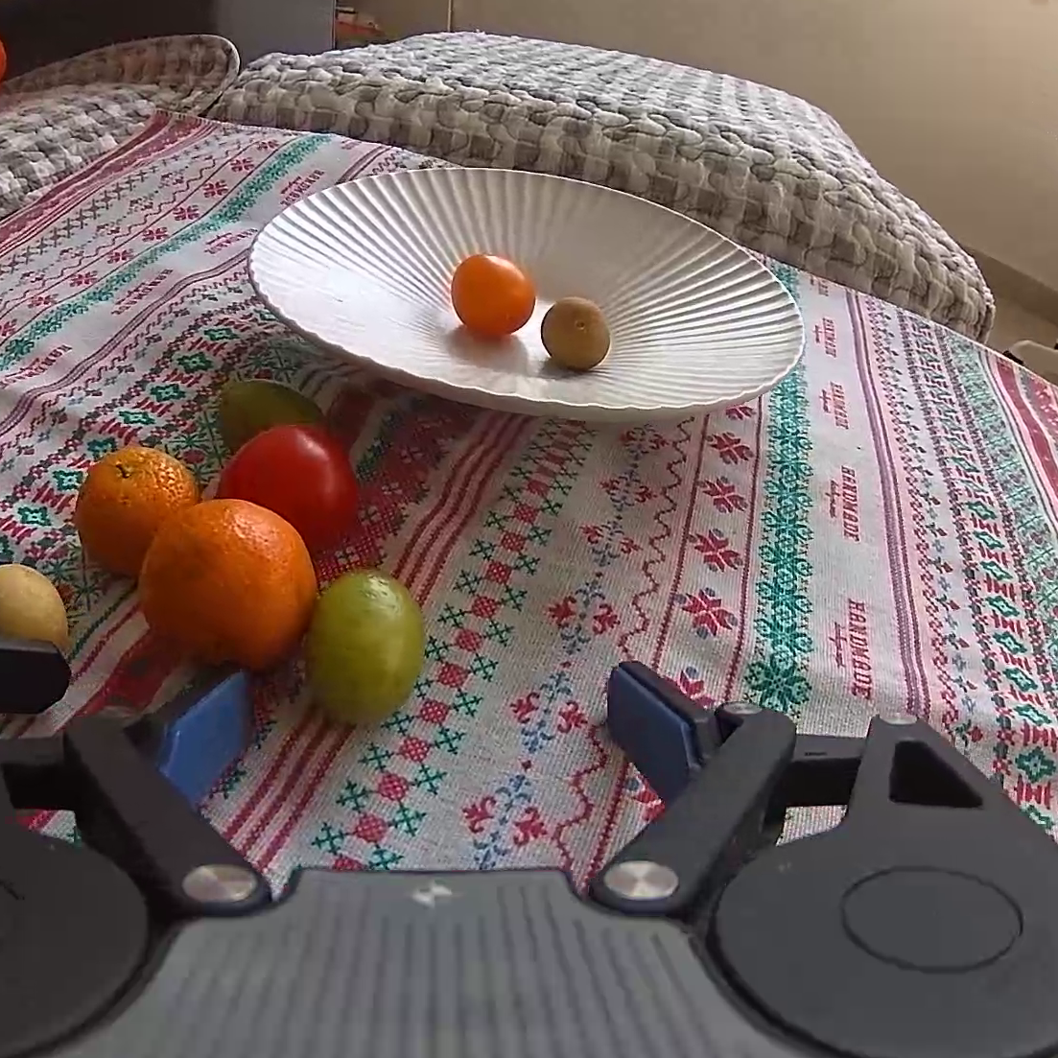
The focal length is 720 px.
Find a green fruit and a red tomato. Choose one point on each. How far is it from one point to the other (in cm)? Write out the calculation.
Green fruit: pixel (367, 625), depth ~ 14.9 cm
Red tomato: pixel (293, 469), depth ~ 18.0 cm
Gap in the image plane ~ 4.1 cm
Depth gap = 18.0 - 14.9 = 3.1 cm
Straight-line distance = sqrt(gap in the image plane**2 + depth gap**2) = sqrt(4.1**2 + 3.1**2) = 5.1 cm
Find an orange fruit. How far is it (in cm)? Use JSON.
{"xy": [229, 586], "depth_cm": 14.3}
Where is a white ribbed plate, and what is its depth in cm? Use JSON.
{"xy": [357, 266], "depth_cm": 27.6}
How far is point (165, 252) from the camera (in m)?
0.325
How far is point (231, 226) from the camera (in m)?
0.359
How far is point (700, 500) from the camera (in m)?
0.212
